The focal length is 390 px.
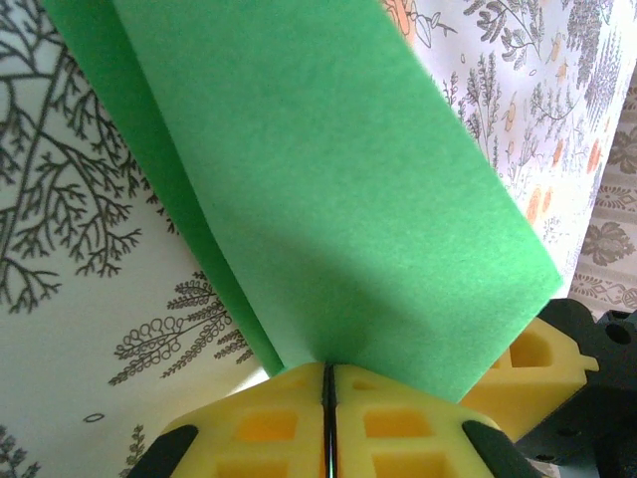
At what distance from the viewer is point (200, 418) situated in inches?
2.61

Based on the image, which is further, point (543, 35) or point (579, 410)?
point (543, 35)

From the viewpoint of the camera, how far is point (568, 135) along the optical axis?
303 millimetres

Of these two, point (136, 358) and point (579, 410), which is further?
point (579, 410)

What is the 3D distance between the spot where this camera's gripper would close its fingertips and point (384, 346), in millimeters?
21

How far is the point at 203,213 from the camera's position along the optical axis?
0.245 feet

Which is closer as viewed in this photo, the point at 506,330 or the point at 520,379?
the point at 506,330

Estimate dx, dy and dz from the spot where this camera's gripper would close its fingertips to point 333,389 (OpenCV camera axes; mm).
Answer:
(1, -4, -16)

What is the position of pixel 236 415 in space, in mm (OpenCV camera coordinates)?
(-15, 31, 68)

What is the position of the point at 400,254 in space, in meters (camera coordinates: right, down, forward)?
(0.014, 0.003, 0.069)

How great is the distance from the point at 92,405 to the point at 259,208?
0.152 ft

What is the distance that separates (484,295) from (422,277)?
1.3 centimetres

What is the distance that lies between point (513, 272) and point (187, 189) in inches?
2.44

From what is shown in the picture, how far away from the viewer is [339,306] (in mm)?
76

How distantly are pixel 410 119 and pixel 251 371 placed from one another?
0.072 metres

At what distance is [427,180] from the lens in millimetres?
63

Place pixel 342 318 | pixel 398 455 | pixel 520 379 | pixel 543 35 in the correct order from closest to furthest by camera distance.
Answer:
pixel 398 455
pixel 342 318
pixel 520 379
pixel 543 35

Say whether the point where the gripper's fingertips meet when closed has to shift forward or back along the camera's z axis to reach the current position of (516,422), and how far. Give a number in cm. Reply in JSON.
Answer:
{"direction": "forward", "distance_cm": 2.4}

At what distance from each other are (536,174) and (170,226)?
25.9cm

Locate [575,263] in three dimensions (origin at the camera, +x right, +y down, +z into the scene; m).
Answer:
(0.354, 0.033, 0.536)

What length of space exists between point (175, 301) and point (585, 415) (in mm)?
115

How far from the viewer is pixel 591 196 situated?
0.487 meters

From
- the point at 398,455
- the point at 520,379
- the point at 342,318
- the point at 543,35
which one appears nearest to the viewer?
the point at 398,455

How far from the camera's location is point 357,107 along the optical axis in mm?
58

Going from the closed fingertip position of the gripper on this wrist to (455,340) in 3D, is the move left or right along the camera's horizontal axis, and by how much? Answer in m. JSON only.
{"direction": "right", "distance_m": 0.025}

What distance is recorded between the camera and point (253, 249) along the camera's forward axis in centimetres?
7.2

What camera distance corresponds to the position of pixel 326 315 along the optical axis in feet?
0.257
